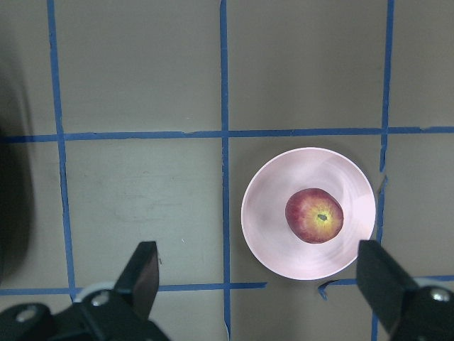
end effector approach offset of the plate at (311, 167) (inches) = 13.3
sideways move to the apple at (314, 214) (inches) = right: 3.5
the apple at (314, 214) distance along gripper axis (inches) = 10.5
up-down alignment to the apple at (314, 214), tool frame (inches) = down: 3.0
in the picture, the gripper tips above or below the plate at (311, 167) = below
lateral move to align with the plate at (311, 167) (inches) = right: 3.8
